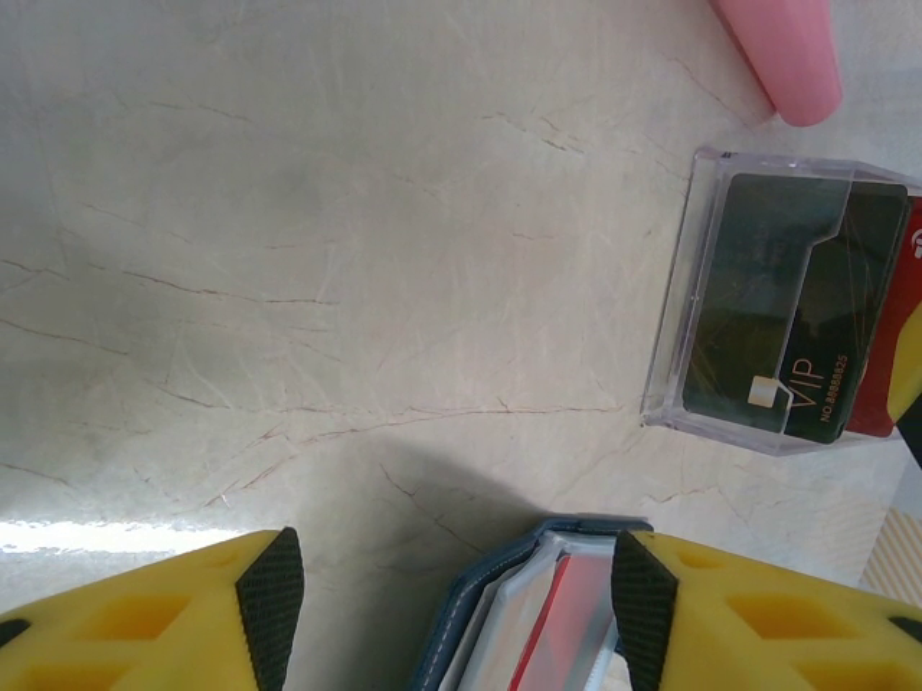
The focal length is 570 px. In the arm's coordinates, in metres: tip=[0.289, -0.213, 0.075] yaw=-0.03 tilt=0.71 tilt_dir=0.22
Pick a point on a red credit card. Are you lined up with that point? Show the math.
Red credit card: at (872, 421)
Where the gripper would land if lowered vertically: (300, 441)
Offset right in the image ≈ 0.150 m
Offset up in the image ≈ -0.012 m, after correcting for the viewing angle (in raw pixels, the point is above the landing spot)
Image right, in the arm's axes = (cos(yaw), sin(yaw)) = (cos(-0.03), sin(-0.03)) = (1.000, -0.030)
Image up, in the arm's axes = (-sin(yaw), cos(yaw)) = (0.030, 1.000)
Move = offset right × image right + offset up × image up = 0.150 × (1.000, -0.030) + (-0.012) × (0.030, 1.000) = (0.150, -0.017) m
Target = tip + move = (0.289, -0.213) + (0.150, -0.017) = (0.439, -0.230) m
Distance to move = √(0.150² + (-0.017)²) = 0.151 m
Lined up (within 0.02 m)? 0.151 ≥ 0.02, so no
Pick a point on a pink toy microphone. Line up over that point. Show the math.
Pink toy microphone: at (782, 35)
Where the gripper would land if lowered vertically: (300, 441)
Offset right in the image ≈ 0.160 m
Offset up in the image ≈ 0.103 m
Image right, in the arm's axes = (cos(yaw), sin(yaw)) = (cos(-0.03), sin(-0.03)) = (1.000, -0.030)
Image up, in the arm's axes = (-sin(yaw), cos(yaw)) = (0.030, 1.000)
Move = offset right × image right + offset up × image up = 0.160 × (1.000, -0.030) + 0.103 × (0.030, 1.000) = (0.163, 0.098) m
Target = tip + move = (0.289, -0.213) + (0.163, 0.098) = (0.452, -0.115) m
Distance to move = √(0.163² + 0.098²) = 0.190 m
Lined up before moving (within 0.02 m)? 0.190 ≥ 0.02, so no
